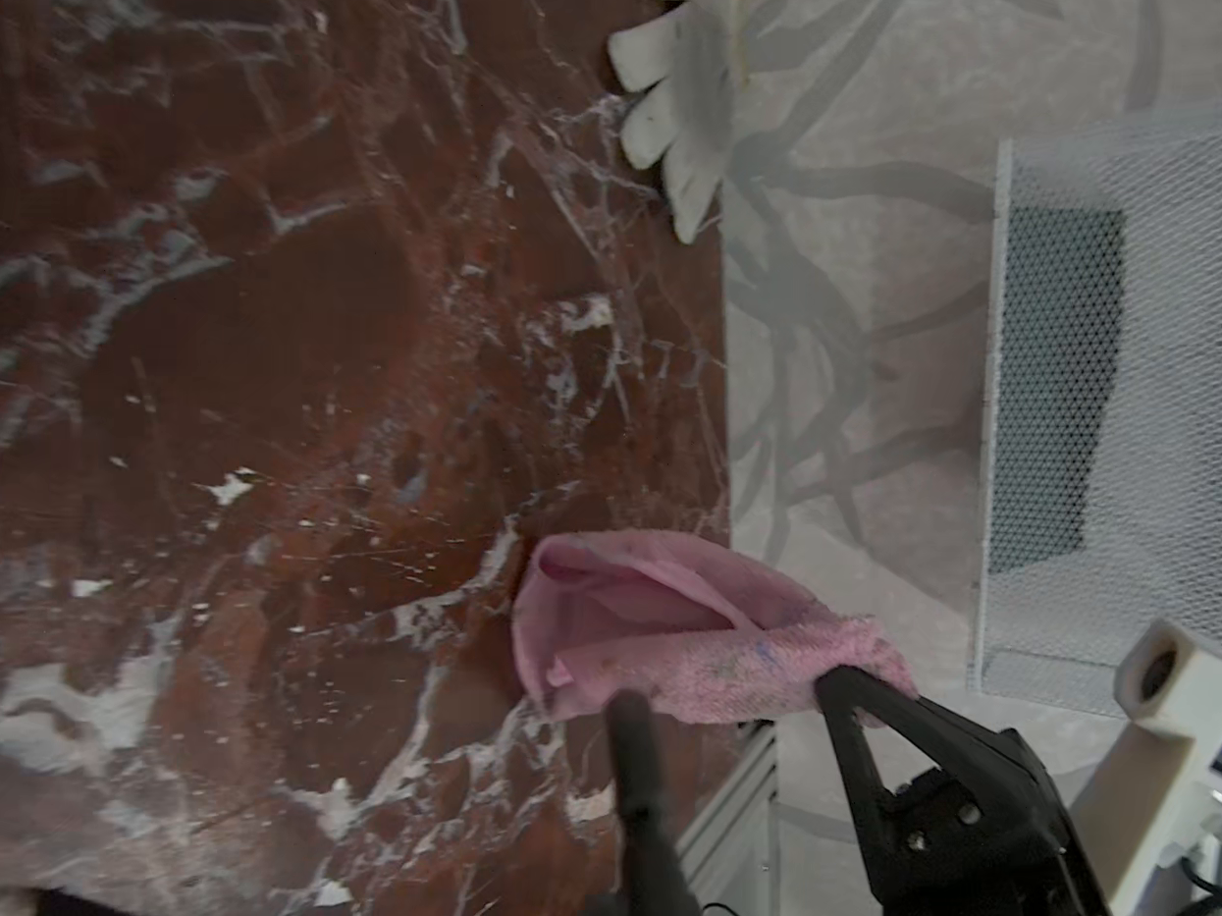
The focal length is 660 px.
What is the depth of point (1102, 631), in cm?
50.0
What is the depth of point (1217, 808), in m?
0.21
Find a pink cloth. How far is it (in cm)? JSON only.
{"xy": [664, 616], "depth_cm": 29.1}
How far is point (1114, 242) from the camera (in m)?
0.43
